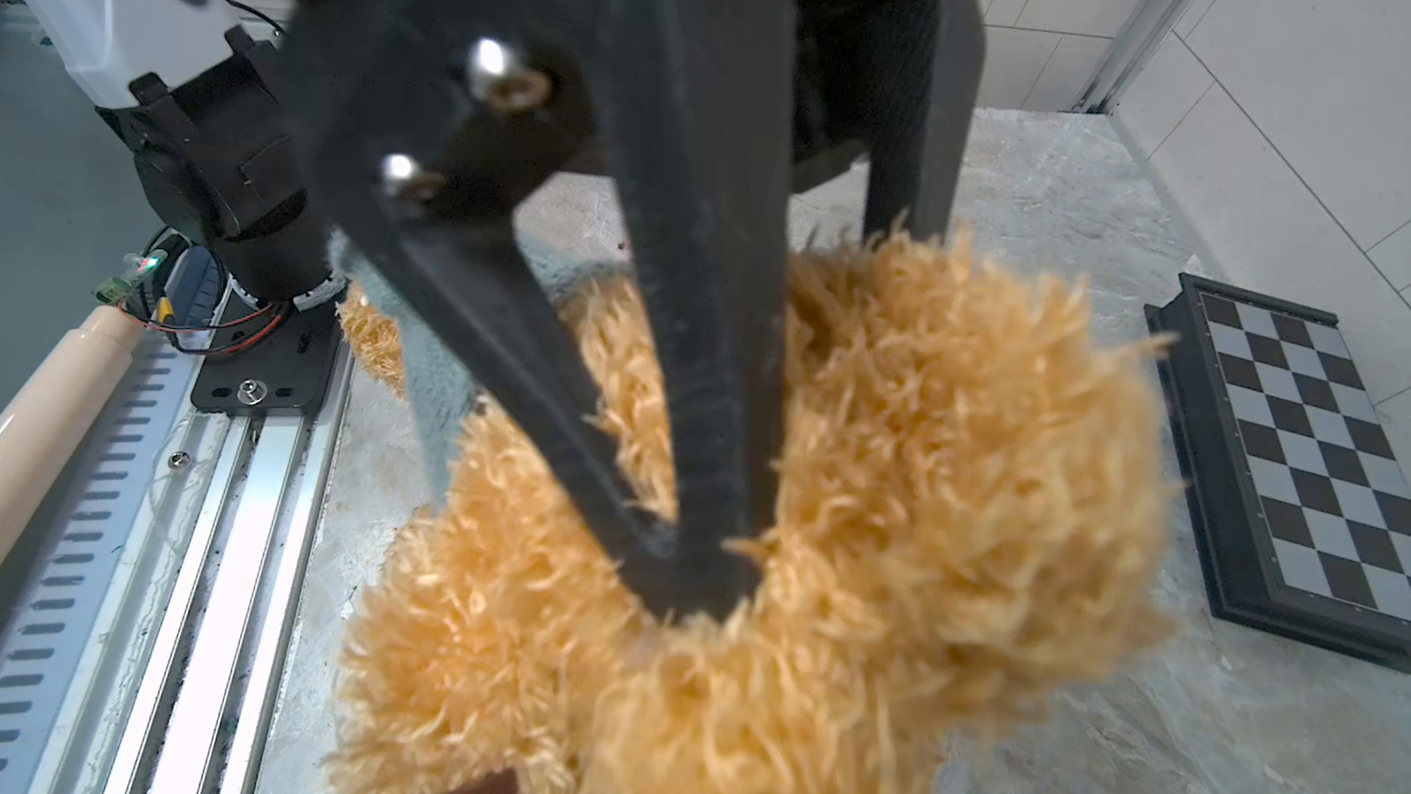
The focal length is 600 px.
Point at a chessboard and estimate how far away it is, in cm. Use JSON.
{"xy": [1321, 567], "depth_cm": 36.0}
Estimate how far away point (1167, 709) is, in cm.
34.4
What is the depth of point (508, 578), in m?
0.089
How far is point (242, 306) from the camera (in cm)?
39.1
